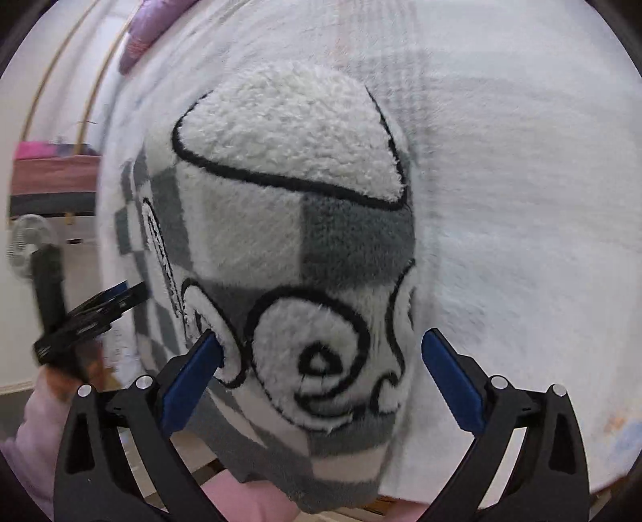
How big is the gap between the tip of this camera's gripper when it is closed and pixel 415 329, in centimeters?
4.9

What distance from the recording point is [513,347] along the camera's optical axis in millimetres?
80

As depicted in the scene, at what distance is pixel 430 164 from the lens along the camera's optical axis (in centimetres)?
9.5

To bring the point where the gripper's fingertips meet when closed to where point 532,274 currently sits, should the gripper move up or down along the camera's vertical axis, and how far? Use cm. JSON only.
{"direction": "up", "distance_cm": 3.1}

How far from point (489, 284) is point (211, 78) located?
0.249m

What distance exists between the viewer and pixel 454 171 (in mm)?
90

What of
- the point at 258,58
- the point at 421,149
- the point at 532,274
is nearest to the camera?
the point at 532,274

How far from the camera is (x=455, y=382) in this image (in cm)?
7.0

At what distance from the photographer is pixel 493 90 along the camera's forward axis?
7.2 cm

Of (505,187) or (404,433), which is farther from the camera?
(404,433)

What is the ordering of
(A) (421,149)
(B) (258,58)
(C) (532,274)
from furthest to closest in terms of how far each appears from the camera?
(B) (258,58) > (A) (421,149) > (C) (532,274)

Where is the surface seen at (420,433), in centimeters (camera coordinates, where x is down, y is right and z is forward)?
(9.4, 5.5, 10.3)

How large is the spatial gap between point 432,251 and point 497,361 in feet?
0.199

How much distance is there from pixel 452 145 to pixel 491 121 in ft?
0.080

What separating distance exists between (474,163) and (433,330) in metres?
0.072

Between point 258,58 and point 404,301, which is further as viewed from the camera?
point 258,58

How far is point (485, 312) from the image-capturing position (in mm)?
87

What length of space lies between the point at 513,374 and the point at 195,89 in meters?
0.314

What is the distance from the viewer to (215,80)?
15.4cm

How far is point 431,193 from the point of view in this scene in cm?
9.6

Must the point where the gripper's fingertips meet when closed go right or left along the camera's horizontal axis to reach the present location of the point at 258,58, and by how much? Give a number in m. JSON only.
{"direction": "left", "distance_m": 0.047}

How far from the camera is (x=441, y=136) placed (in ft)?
0.294

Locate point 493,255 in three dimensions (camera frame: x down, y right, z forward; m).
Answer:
(-0.002, 0.071, 0.084)

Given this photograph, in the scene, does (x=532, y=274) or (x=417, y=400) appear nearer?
(x=532, y=274)

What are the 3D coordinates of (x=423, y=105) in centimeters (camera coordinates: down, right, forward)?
(-7.1, 4.7, 9.0)

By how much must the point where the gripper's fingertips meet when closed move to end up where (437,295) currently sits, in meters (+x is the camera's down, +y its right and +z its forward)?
(-0.022, 0.049, -0.032)

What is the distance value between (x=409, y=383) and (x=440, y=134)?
11.9 cm
